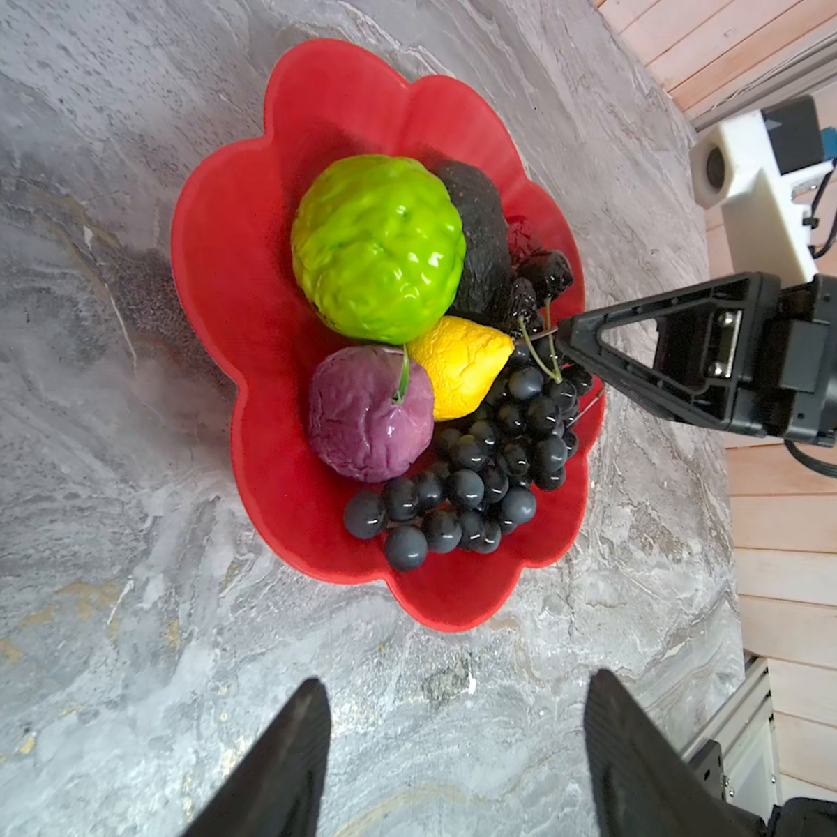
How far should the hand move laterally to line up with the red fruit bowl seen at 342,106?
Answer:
My estimate is 47 mm left.
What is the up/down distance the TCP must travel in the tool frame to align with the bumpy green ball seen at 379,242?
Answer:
68 mm up.
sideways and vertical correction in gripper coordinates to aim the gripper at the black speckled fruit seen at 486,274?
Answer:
Go 19 mm right and 46 mm up.
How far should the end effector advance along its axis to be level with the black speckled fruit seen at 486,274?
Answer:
That'd be 193 mm.
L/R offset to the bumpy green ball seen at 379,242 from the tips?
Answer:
Probably 27 mm left.
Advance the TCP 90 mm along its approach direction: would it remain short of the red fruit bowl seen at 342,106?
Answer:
Yes.
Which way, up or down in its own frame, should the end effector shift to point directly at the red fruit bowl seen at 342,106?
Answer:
Move up.
